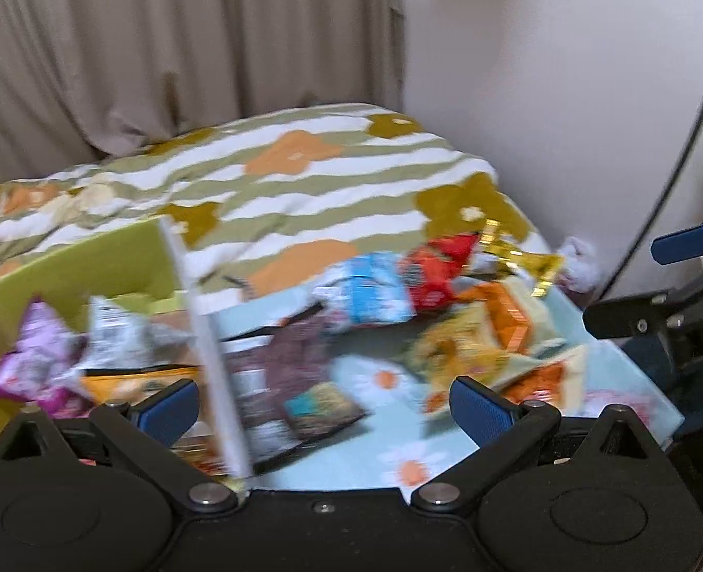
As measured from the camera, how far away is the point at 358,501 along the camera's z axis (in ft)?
0.192

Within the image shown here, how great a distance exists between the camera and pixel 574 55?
707 mm

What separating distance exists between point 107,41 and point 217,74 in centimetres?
41.9

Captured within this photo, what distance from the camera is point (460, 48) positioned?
1057 mm

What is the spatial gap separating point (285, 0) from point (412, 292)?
4.116 ft

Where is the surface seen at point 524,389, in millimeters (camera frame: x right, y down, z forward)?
(153, 90, 311)

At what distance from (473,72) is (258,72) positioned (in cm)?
76.5

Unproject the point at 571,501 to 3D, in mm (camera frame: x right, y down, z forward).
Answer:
(39, 37, 52)

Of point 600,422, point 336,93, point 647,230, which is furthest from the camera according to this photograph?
point 336,93

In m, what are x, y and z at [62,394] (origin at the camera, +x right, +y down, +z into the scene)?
(-0.269, 0.101, 0.280)

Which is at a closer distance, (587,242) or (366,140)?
(587,242)

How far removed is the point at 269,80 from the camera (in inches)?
50.71

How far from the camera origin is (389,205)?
0.889 meters

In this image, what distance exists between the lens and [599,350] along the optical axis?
0.360m

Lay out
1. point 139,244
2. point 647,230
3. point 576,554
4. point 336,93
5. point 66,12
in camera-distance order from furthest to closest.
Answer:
1. point 336,93
2. point 66,12
3. point 647,230
4. point 139,244
5. point 576,554

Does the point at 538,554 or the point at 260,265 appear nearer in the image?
the point at 538,554

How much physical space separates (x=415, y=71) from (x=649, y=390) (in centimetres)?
136.9

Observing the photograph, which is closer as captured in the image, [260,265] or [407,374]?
[407,374]

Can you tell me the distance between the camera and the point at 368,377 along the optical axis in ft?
1.251

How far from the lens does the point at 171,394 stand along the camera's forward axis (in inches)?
4.48

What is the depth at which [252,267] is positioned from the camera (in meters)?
0.745

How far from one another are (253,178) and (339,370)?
713mm

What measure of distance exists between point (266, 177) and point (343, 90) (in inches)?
28.15
